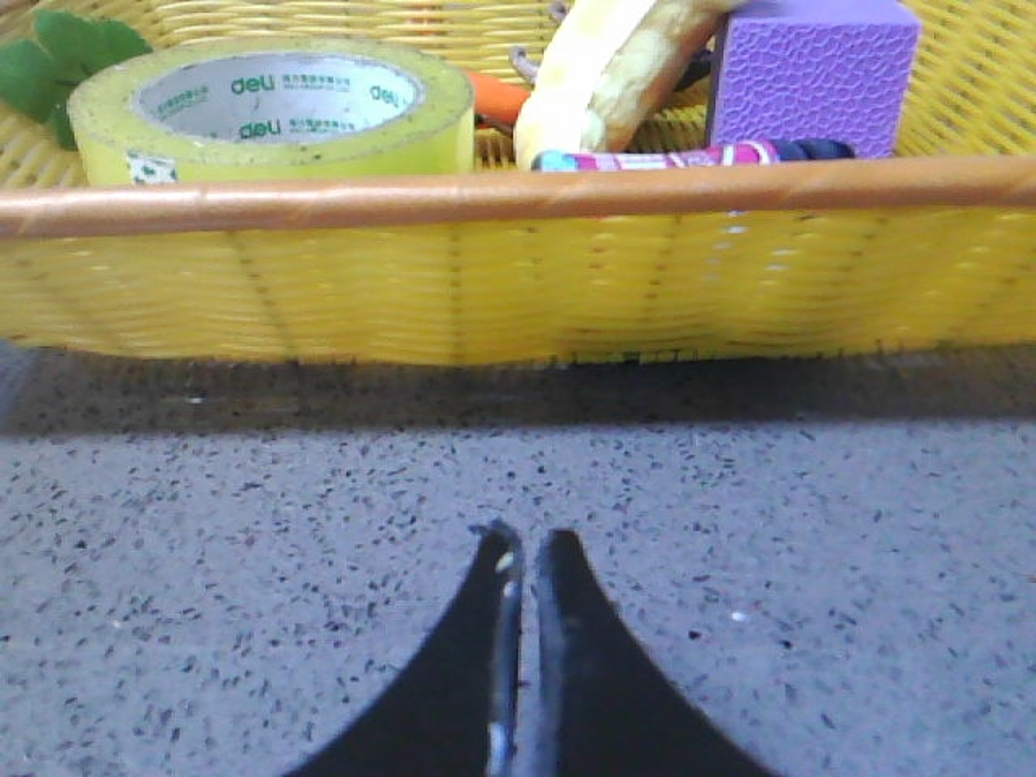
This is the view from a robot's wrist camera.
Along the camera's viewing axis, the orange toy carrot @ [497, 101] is 0.316 m out.
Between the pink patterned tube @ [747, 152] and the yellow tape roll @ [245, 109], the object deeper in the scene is the yellow tape roll.
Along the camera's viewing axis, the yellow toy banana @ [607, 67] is 0.282 m out.
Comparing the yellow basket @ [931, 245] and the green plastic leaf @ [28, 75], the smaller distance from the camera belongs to the yellow basket.
